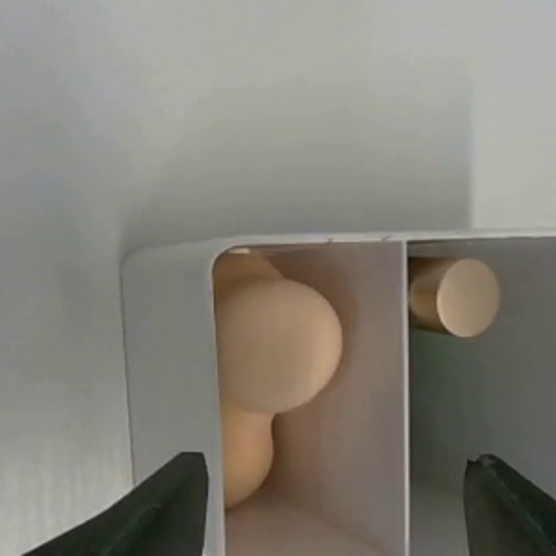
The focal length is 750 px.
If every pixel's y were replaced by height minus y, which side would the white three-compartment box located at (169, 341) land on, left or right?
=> left
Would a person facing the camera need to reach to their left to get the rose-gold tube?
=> yes
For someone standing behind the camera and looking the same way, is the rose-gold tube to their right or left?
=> right
